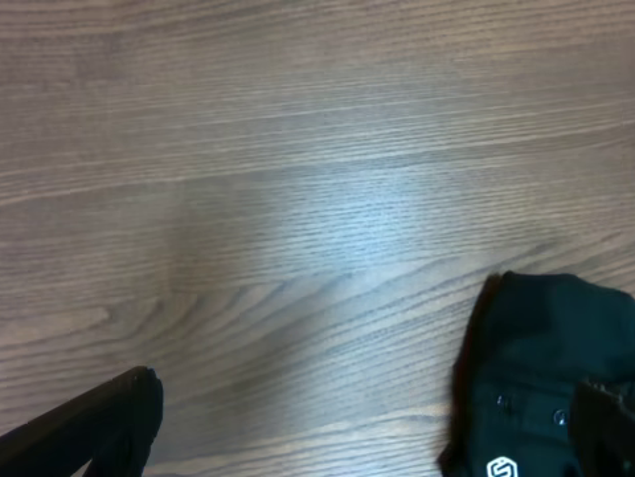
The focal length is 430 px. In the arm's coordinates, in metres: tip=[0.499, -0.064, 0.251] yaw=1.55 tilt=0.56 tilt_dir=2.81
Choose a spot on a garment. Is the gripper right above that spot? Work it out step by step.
Garment: at (565, 331)
Going straight down, the gripper lands at: (305, 303)
Offset right in the image: about 0.198 m
Offset up in the image: about -0.019 m
Image right, in the arm's axes = (cos(yaw), sin(yaw)) = (cos(1.55), sin(1.55)) = (0.021, 1.000)
Image up, in the arm's axes = (-sin(yaw), cos(yaw)) = (-1.000, 0.021)
Move = offset right * image right + offset up * image up = 0.198 * (0.021, 1.000) + (-0.019) * (-1.000, 0.021) = (0.023, 0.198) m
Goal = tip + move = (0.499, -0.064) + (0.023, 0.198) = (0.522, 0.134) m
Distance to move = sqrt(0.023^2 + 0.198^2) = 0.199 m
Lined up (within 0.02 m)? 0.199 >= 0.02, so no
